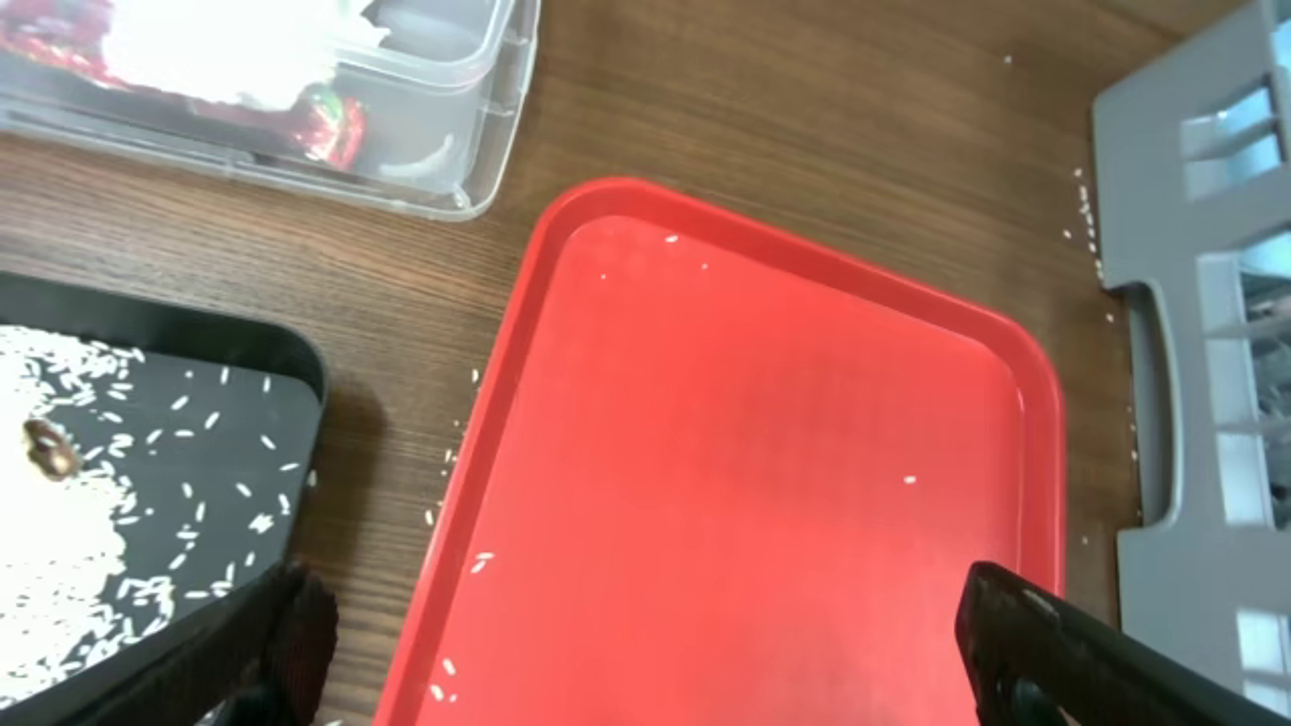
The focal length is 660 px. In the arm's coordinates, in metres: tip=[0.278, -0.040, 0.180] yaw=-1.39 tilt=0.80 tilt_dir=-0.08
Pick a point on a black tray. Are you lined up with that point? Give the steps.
Black tray: pixel (194, 343)
Going straight down, the gripper lands at: (522, 581)
Error right in the image: about -0.133 m
Error up in the image: about 0.085 m
Image right, in the arm's axes = (cos(yaw), sin(yaw)) = (cos(-1.39), sin(-1.39)) = (0.180, -0.984)
Image up, in the arm's axes = (-sin(yaw), cos(yaw)) = (0.984, 0.180)
Move = error right * image right + error up * image up = -0.133 * (0.180, -0.984) + 0.085 * (0.984, 0.180) = (0.060, 0.146) m
Target = tip + move = (0.278, -0.040) + (0.060, 0.146) = (0.338, 0.106) m
Length of the move = sqrt(0.060^2 + 0.146^2) = 0.158 m
Lined up (within 0.02 m)? 0.158 >= 0.02, so no
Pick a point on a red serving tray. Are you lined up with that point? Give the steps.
Red serving tray: pixel (733, 380)
Going straight down, the gripper lands at: (522, 581)
Error right in the image: about 0.096 m
Error up in the image: about 0.095 m
Image right, in the arm's axes = (cos(yaw), sin(yaw)) = (cos(-1.39), sin(-1.39)) = (0.180, -0.984)
Image up, in the arm's axes = (-sin(yaw), cos(yaw)) = (0.984, 0.180)
Move = error right * image right + error up * image up = 0.096 * (0.180, -0.984) + 0.095 * (0.984, 0.180) = (0.111, -0.077) m
Target = tip + move = (0.278, -0.040) + (0.111, -0.077) = (0.389, -0.117) m
Length of the move = sqrt(0.111^2 + (-0.077)^2) = 0.135 m
Lined up (within 0.02 m)? 0.135 >= 0.02, so no
